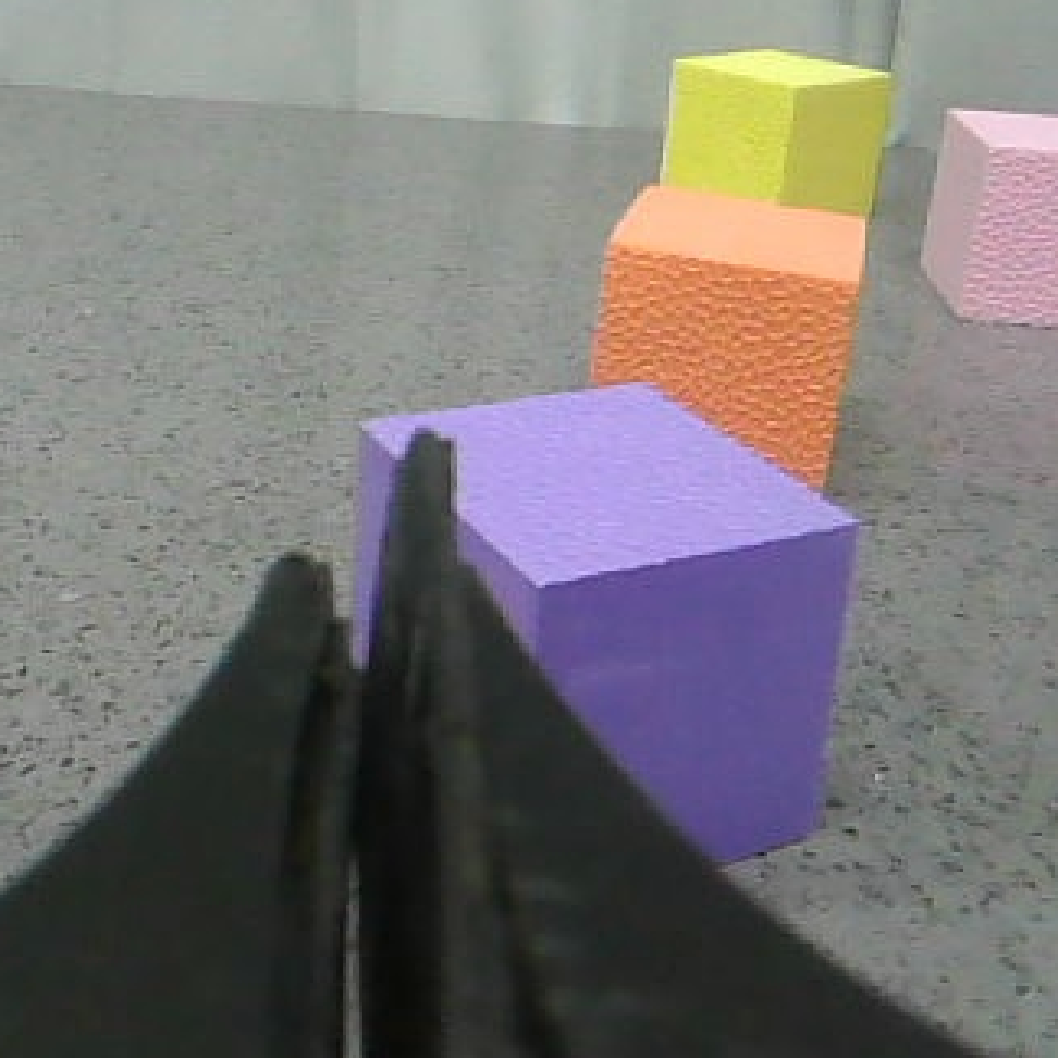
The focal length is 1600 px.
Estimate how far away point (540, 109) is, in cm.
78.2
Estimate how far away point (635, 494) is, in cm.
25.4
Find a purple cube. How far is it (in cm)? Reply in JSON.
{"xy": [667, 569], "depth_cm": 23.5}
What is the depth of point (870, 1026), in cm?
6.5
